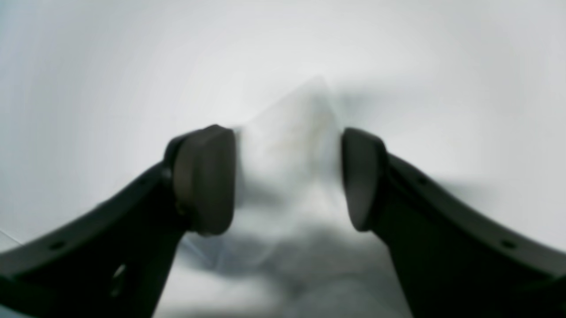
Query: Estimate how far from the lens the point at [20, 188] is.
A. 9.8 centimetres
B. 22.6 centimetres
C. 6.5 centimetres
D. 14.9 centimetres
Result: D
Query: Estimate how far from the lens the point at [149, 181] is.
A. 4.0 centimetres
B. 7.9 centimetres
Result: B
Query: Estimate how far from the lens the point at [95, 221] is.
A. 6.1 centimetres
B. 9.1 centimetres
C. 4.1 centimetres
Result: A
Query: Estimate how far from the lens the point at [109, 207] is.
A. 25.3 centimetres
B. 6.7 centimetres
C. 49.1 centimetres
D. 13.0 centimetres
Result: B
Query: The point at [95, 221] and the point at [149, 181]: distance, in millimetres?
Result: 21 millimetres
